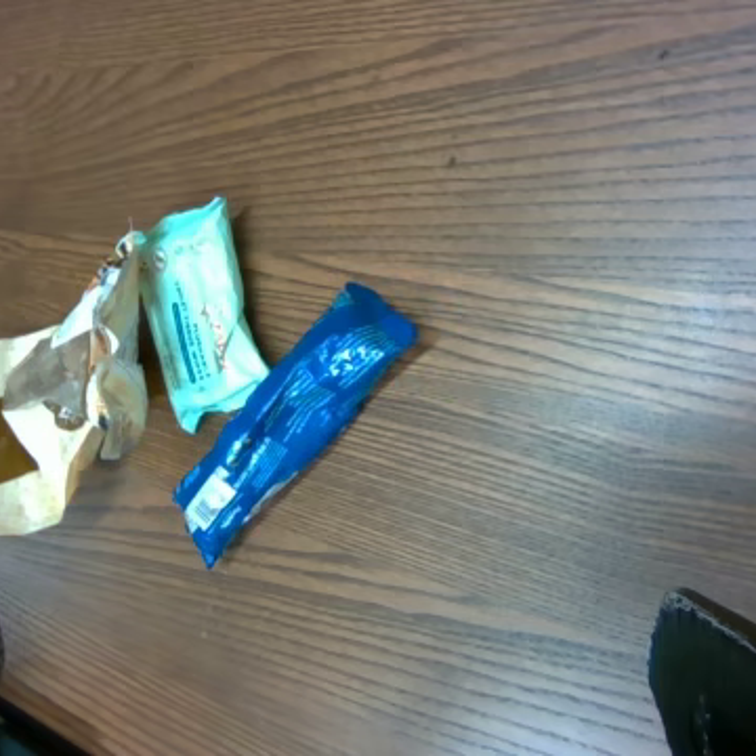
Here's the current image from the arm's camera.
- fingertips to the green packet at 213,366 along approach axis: 29.6 cm
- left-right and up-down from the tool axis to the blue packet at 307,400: 0.9 cm left, 8.8 cm down
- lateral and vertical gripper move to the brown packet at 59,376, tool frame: 15.9 cm left, 9.9 cm down
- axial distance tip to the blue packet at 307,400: 24.5 cm
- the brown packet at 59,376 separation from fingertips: 35.1 cm
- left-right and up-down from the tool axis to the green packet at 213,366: 6.6 cm left, 9.1 cm down
